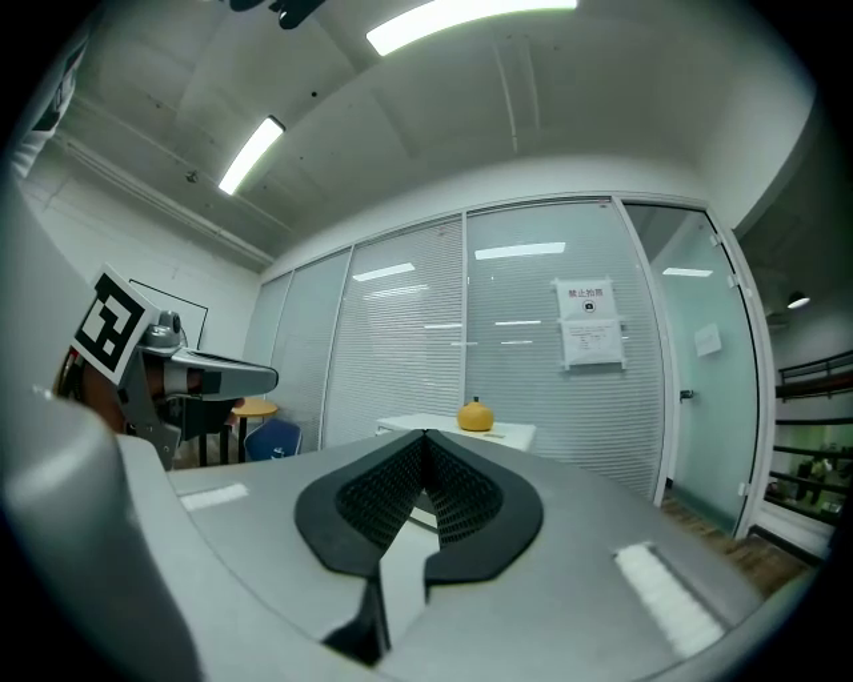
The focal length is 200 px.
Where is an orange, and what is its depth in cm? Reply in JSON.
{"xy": [476, 417], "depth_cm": 46.9}
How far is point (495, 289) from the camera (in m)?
1.112
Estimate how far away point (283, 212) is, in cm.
259.4
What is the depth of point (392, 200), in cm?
173.4
